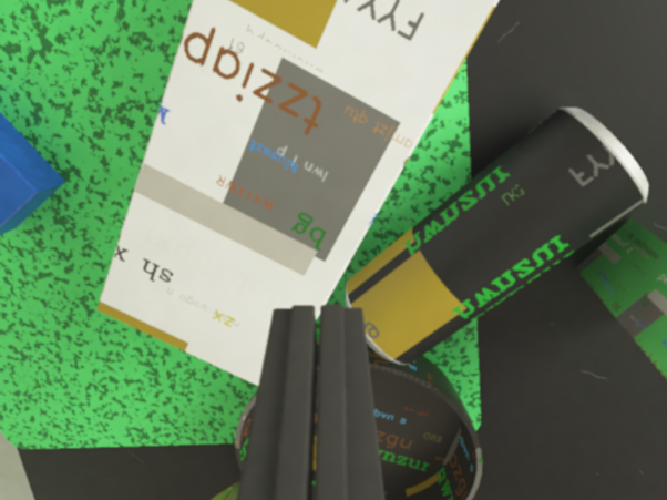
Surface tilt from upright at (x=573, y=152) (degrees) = 51
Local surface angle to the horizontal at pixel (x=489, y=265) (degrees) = 4
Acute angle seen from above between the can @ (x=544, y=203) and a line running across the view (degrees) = 45
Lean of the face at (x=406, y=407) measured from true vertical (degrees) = 90
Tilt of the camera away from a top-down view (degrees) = 25
